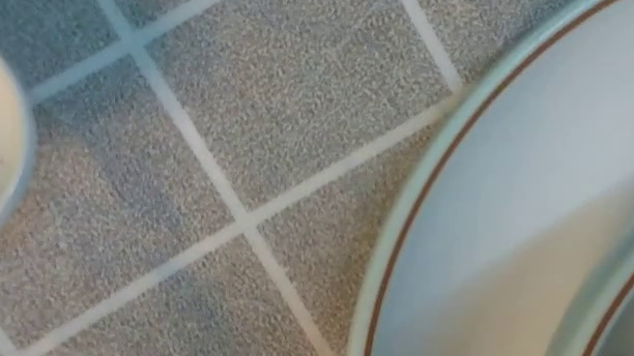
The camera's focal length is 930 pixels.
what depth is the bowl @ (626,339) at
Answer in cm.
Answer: Approx. 15.4 centimeters
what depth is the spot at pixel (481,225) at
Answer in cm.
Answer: Approx. 16.1 centimeters
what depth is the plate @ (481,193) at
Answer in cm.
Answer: Approx. 16.1 centimeters
